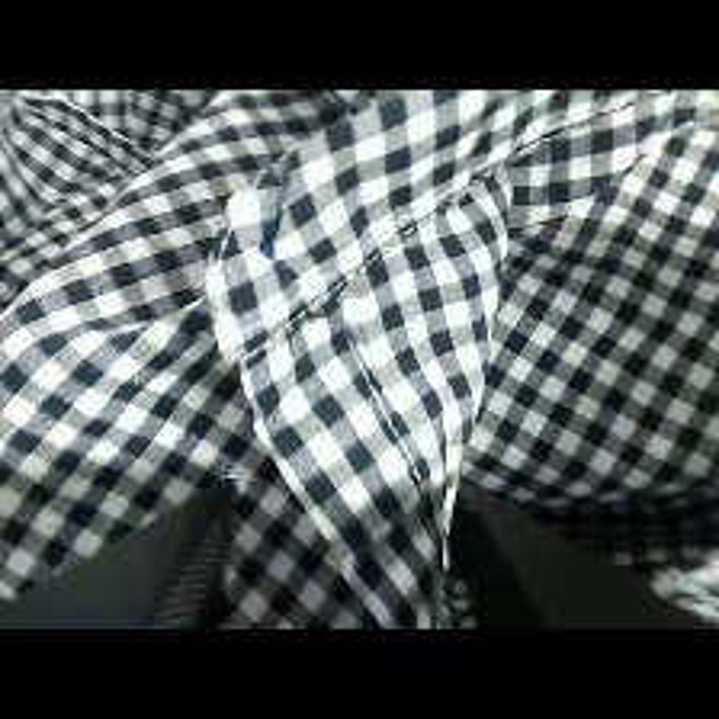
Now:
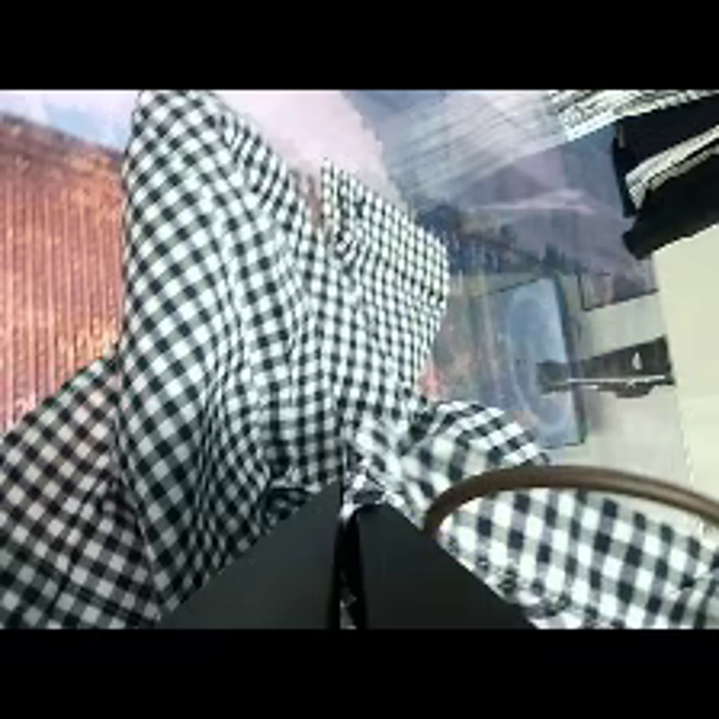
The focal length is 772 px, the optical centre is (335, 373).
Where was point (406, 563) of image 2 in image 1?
on the gripper
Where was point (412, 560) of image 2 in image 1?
on the gripper
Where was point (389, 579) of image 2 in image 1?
on the gripper
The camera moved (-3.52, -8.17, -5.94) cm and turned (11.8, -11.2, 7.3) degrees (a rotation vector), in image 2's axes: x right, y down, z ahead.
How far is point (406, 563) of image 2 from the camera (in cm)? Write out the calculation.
In image 1: it moves with the camera, so can't triangulate
Depth by eye ≈ 11.7 cm
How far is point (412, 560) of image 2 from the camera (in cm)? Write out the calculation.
In image 1: it moves with the camera, so can't triangulate
Depth by eye ≈ 11.8 cm
